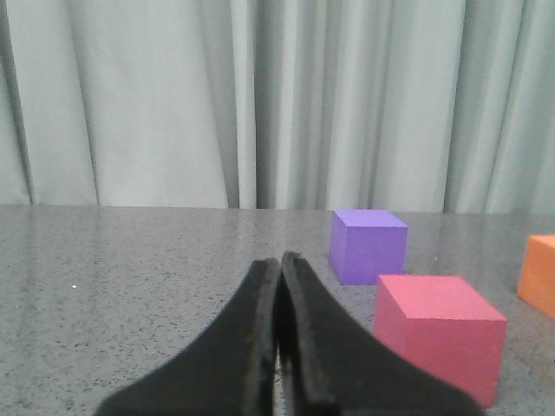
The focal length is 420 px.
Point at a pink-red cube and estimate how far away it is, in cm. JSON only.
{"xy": [432, 320], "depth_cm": 24.4}
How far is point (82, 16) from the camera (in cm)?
60.3
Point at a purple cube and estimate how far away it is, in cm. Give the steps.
Position in the image: (368, 237)
Opposite edges: (329, 247), (406, 247)
Apparent size = 406 - 329 = 77 px
Physical size ≈ 8.1 cm
Distance from the camera = focal length × physical size / apparent size = 420 × 8.1 / 77 = 44.2 cm
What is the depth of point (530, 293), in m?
0.397
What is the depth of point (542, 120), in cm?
68.6
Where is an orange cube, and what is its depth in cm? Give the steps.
Position in the image: (536, 288)
Opposite edges: (536, 235), (536, 307)
Apparent size = 307 - 235 = 72 px
Physical size ≈ 6.5 cm
Distance from the camera = focal length × physical size / apparent size = 420 × 6.5 / 72 = 37.9 cm
